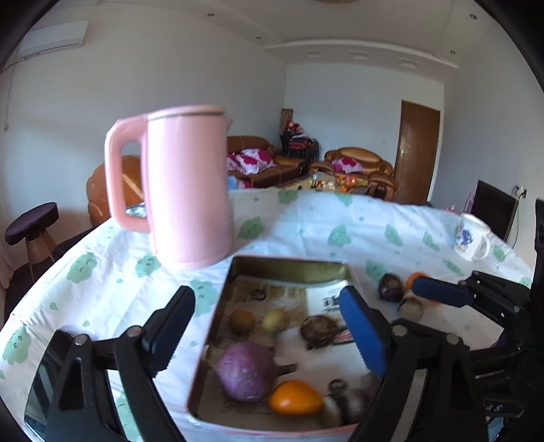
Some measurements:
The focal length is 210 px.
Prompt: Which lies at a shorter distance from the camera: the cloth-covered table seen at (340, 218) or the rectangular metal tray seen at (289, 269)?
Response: rectangular metal tray

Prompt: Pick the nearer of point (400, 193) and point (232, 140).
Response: point (232, 140)

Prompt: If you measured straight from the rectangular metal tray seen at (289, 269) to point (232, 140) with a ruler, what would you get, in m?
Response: 3.05

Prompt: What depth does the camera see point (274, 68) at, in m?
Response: 3.42

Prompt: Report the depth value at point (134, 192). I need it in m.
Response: 0.98

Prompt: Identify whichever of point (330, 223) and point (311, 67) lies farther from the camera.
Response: point (311, 67)

